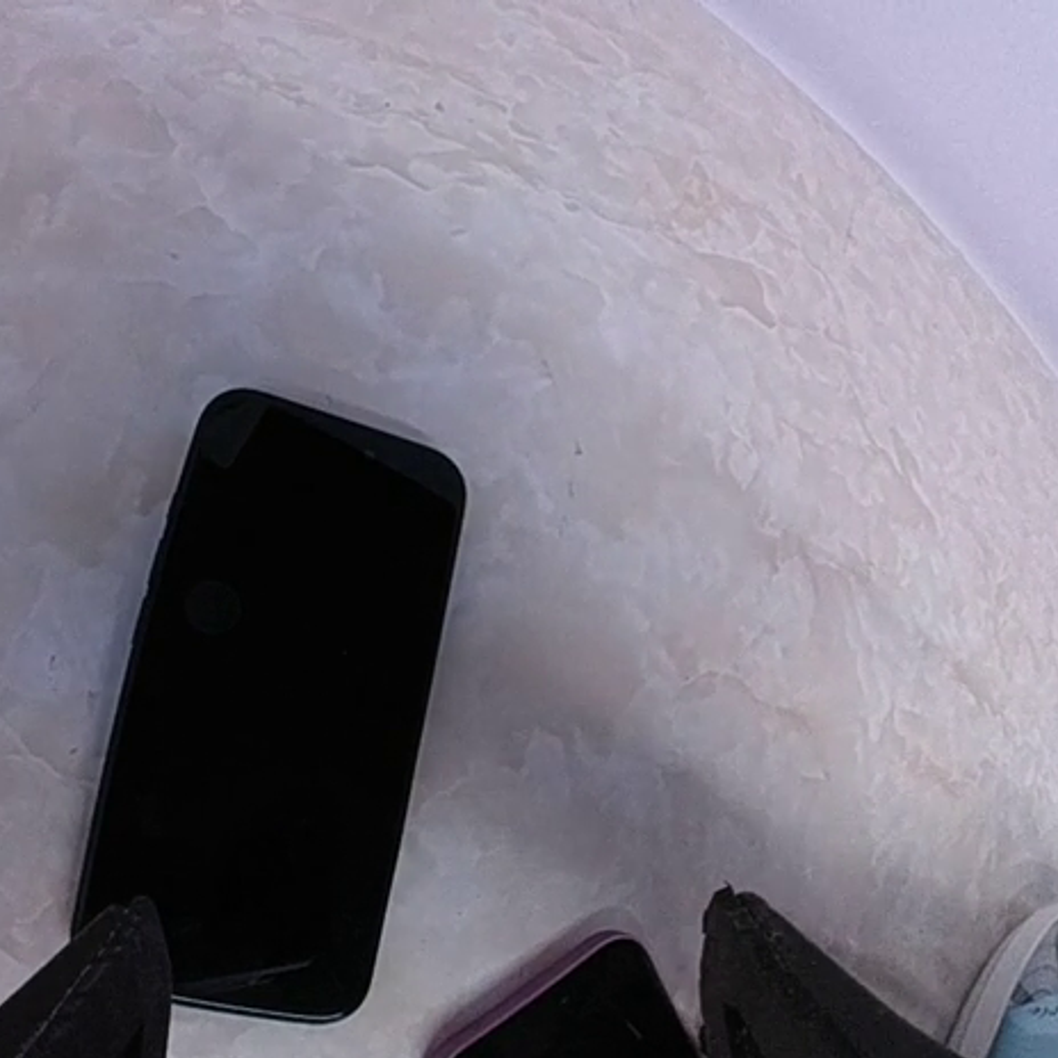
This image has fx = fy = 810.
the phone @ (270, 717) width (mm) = 72
